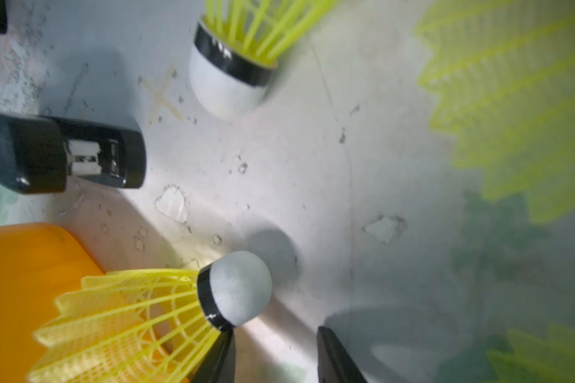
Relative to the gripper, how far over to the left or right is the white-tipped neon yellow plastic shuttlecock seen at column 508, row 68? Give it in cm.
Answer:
right: 6.5 cm
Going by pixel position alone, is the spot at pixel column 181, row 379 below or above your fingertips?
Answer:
below
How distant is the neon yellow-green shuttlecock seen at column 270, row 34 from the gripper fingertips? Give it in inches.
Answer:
around 4.2 in
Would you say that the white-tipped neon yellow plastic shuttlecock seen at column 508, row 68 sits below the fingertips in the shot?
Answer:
no
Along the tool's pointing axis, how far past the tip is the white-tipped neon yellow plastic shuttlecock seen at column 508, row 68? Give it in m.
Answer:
around 0.010 m
